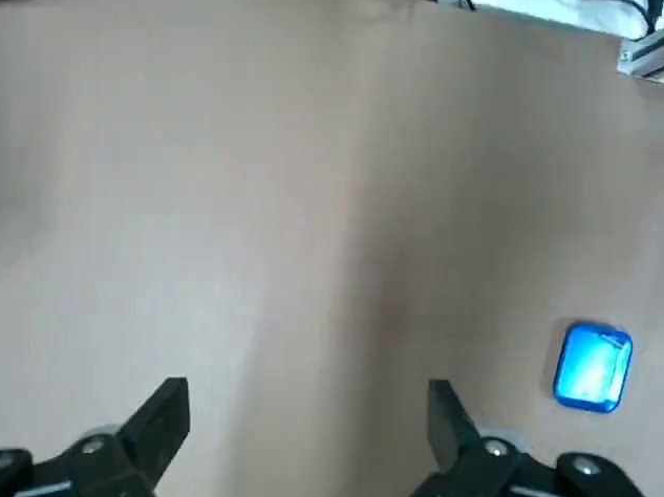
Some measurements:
Operator: How far away from the viewer does the spot at pixel (426, 199) sit? Measure in cm. Return JSON.
Robot: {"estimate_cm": 50.7}
Operator: is the camera less than 20 cm away from the spot at pixel (297, 239)
Return JSON.
Robot: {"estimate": false}
Operator: Would you say the spot at pixel (614, 171) lies more than 80 cm from where the camera is? Return JSON.
Robot: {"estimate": false}
Operator: Tell me the distance from the camera to the spot at pixel (539, 149). Measure in cm. Return JSON.
Robot: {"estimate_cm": 51.1}
Operator: Along the viewing direction, how far away is the spot at pixel (314, 225)? Measure in cm. Return JSON.
Robot: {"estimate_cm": 50.1}
Operator: What's the distance from my viewpoint to the spot at pixel (330, 324)? Measure in cm. Return JSON.
Robot: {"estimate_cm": 50.8}
